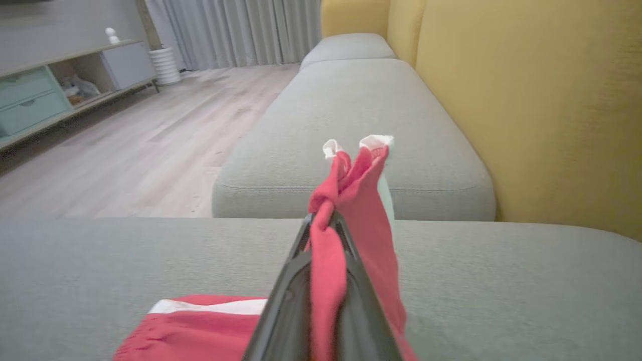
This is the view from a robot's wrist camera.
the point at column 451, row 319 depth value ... 21.0 cm.
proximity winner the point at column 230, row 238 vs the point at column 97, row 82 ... The point at column 230, row 238.
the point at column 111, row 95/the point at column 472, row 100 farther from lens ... The point at column 111, row 95.
